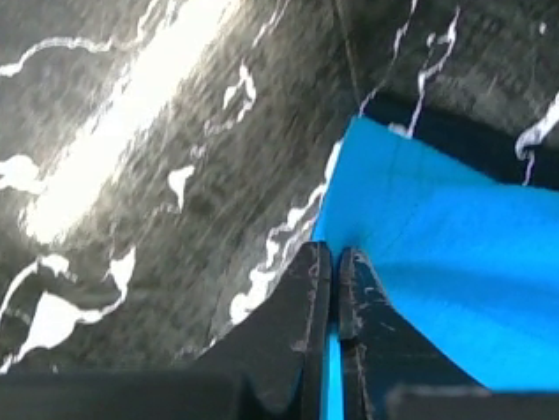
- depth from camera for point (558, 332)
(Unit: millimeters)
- Maybe 185 mm.
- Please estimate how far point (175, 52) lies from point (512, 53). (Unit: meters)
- The distance is about 0.094 m.
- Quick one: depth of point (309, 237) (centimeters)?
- The camera is 20.8 cm from point (309, 237).
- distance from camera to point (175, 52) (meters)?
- Depth: 0.193 m.
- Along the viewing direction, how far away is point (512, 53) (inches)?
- The camera is 7.3 in from point (512, 53).
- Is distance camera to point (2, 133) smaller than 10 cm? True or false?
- False
